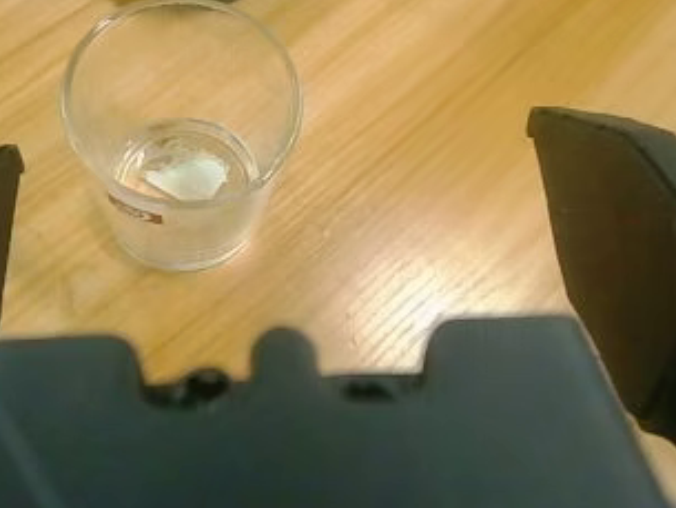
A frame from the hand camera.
| real distance point <220, 289> to point <187, 340> | 0.9 in |
| shallower of point <220, 289> and point <575, 149> | point <575, 149> |
| viewer distance to point <588, 302> | 4.2 in |
